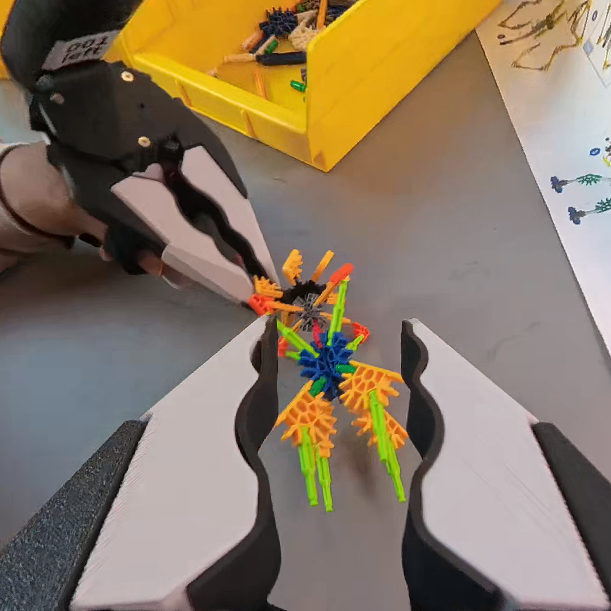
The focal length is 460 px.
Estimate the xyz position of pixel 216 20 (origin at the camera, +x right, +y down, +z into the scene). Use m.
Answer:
(-0.077, -0.254, 0.479)

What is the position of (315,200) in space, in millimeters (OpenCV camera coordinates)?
(11, -77, 375)

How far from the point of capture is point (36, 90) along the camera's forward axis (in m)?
0.268

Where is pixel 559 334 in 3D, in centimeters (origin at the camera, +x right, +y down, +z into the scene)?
(15.6, 1.8, 27.0)

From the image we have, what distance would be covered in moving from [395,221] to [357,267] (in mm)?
49

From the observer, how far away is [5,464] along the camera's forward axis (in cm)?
29.7

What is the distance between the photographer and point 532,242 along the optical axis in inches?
12.32

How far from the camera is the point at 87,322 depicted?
0.350 meters

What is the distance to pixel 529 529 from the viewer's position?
6.5 cm

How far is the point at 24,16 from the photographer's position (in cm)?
24.7

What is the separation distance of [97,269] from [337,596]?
29.3 centimetres

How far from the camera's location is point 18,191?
319 millimetres

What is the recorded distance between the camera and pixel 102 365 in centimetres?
32.5

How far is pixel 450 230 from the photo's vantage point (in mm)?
333

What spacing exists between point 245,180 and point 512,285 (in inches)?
8.93
